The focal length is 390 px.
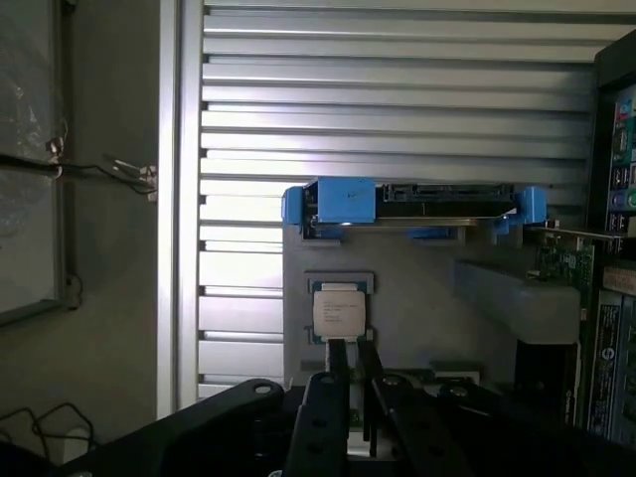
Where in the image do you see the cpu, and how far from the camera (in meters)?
[338,311], 0.320 meters

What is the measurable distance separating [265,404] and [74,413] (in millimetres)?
1440

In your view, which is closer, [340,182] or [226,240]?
[340,182]

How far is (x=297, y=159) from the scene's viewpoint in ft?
1.10

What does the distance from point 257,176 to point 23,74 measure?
1053 millimetres

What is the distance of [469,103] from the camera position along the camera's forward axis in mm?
327

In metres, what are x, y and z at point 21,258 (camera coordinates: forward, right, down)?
(1.041, -0.796, 0.042)

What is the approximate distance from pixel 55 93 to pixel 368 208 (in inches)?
48.00

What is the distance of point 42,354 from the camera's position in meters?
1.21

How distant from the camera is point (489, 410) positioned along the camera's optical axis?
9.5cm

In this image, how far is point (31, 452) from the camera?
123.6 centimetres

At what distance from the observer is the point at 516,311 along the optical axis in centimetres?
20.3

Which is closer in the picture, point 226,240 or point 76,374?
point 226,240

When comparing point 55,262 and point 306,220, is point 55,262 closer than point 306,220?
No

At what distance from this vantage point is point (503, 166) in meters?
0.33

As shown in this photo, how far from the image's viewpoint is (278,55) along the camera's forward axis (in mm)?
330

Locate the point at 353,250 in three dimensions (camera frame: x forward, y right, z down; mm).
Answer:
(330, 30, 7)

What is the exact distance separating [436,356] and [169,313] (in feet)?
0.77
